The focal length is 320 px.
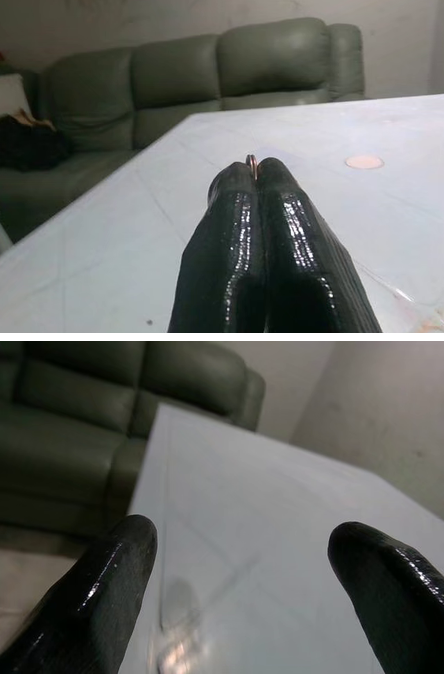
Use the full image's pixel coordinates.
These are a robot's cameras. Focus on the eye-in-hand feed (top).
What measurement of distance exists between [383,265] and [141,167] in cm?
36.5

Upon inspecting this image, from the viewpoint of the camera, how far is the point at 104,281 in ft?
0.868

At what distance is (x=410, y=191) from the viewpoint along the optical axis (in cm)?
32.9

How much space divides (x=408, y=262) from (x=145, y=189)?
12.01 inches

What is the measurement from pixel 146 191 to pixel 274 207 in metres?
0.363

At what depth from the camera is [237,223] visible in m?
0.063

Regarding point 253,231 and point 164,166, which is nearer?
point 253,231

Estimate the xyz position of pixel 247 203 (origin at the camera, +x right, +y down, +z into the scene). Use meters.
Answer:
(0.005, 0.008, 0.069)

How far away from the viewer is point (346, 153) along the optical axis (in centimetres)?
44.1

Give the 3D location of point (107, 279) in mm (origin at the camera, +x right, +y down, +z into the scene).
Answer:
(-96, 94, 266)

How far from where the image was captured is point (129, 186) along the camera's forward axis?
17.25 inches

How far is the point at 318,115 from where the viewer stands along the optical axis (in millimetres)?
708

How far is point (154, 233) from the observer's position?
31.8 cm

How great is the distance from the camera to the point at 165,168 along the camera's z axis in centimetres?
48.1

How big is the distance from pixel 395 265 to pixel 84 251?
0.892 feet

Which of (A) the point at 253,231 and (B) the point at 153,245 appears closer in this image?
(A) the point at 253,231

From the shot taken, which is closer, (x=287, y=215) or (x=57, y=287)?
(x=287, y=215)
